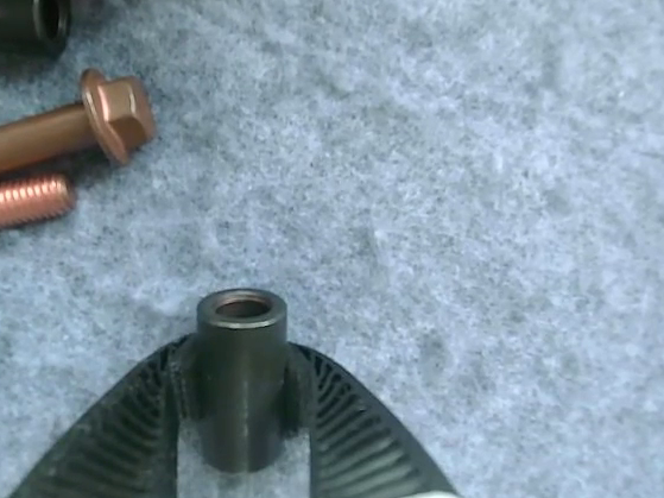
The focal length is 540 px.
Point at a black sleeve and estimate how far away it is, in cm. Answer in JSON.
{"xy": [239, 378], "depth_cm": 10.5}
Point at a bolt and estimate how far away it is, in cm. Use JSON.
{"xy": [32, 140], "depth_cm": 11.7}
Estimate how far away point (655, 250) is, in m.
0.14
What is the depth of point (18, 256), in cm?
13.0
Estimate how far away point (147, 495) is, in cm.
8.1
